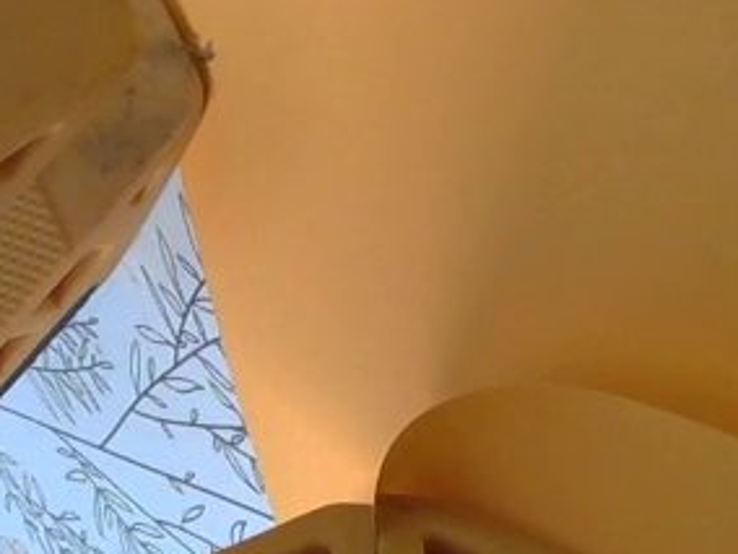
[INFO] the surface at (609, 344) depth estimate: 8.0 cm
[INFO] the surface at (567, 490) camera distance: 8.3 cm
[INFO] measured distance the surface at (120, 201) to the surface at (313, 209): 2.0 cm
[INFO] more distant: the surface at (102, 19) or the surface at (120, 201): The surface at (120, 201)
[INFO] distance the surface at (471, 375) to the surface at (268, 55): 3.5 cm
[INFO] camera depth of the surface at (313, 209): 9.9 cm
